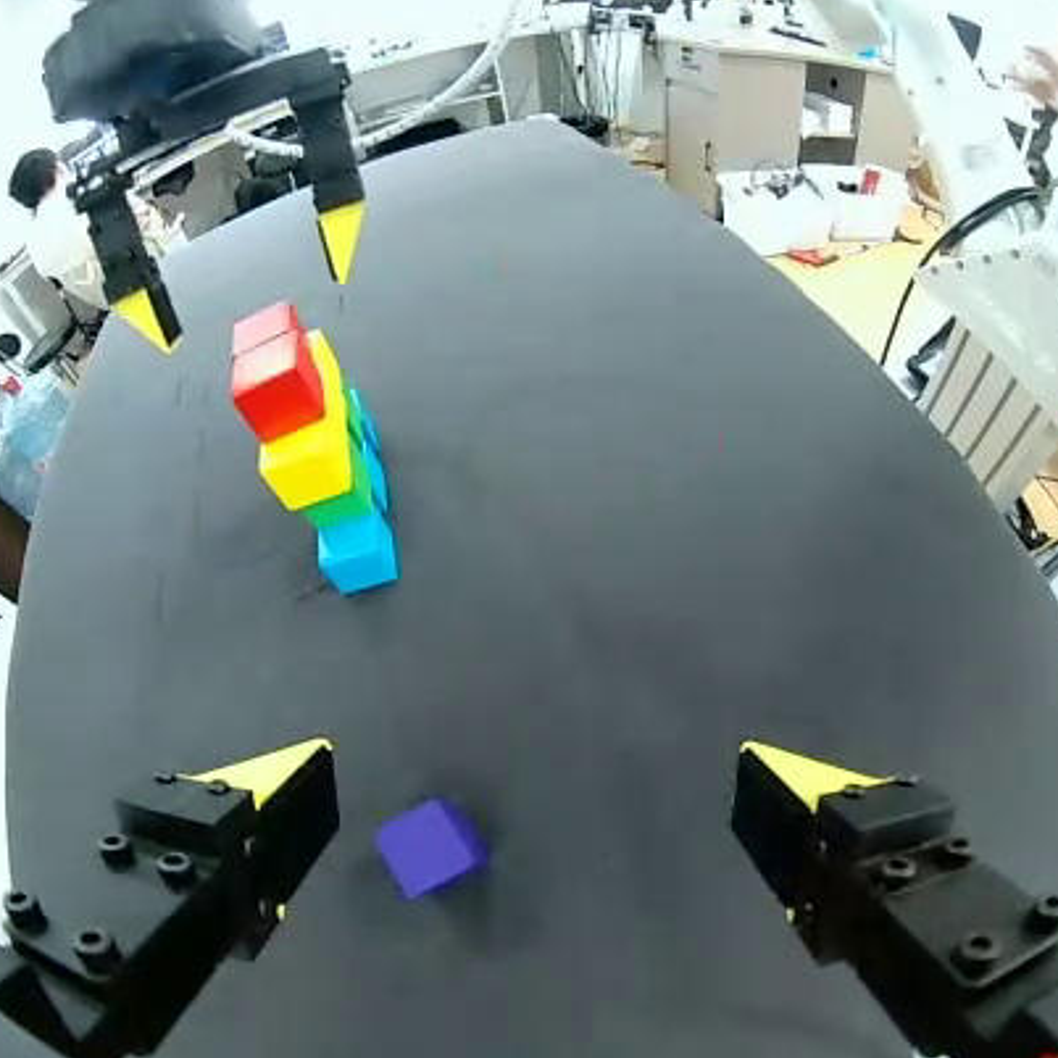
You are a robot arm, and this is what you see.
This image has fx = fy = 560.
**Question:** Suppose the blue cube @ (359, 551) gets nudged to the right in the picture; would it end up more centred?
**Answer:** yes

**Question:** If the robot shifts sideways to the camera's left, does it go toward or away from the red cube @ (277, 380)?
**Answer:** toward

**Question:** If fog creeps into the image from the bottom edge, which of the red cube @ (277, 380) or the blue cube @ (359, 551) is swallowed first?
**Answer:** the blue cube

**Question:** If a waterline drawn on the image rose steadily from its bottom edge, which of the blue cube @ (359, 551) or the red cube @ (277, 380) would it reach first?
**Answer:** the blue cube

